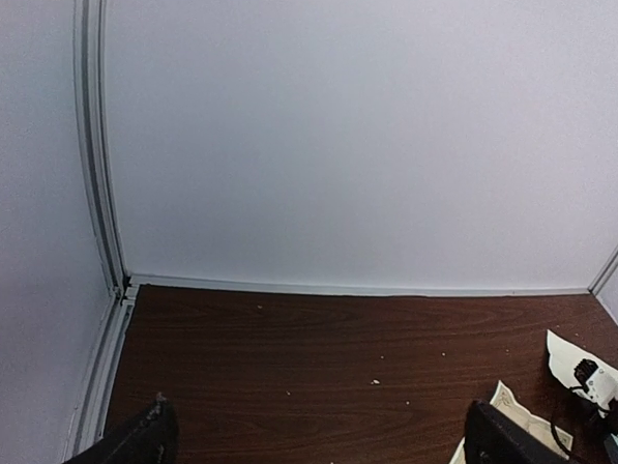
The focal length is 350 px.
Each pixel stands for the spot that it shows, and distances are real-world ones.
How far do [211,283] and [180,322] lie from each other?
0.098m

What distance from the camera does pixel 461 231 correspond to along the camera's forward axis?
1.931ft

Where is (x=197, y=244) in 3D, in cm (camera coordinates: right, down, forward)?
(-17.8, 2.0, 53.6)

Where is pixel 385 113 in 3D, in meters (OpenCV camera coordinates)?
(0.104, -0.163, 0.452)

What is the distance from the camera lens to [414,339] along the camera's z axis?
535 mm

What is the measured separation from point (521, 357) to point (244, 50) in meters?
0.663

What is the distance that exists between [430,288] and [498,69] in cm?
42.4

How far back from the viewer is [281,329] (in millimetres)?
509

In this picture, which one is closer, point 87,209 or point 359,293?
point 87,209

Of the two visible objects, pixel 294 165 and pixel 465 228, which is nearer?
pixel 294 165

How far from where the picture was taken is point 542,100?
457 millimetres

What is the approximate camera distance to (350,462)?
1.156 ft

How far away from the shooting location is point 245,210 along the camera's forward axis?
0.513 m

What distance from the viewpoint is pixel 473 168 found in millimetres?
516

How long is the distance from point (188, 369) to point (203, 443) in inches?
4.29

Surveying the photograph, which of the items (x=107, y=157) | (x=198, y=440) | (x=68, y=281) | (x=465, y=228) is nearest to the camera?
(x=198, y=440)

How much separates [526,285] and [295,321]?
0.569 metres

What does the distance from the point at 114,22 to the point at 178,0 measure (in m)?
0.087

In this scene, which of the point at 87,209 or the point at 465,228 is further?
the point at 465,228

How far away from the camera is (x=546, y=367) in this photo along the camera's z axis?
1.680ft

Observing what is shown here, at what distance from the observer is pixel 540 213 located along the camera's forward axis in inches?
23.26

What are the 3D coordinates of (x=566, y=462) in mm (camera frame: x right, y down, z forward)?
(56, 50, 50)

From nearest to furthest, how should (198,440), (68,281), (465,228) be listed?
(198,440) → (68,281) → (465,228)
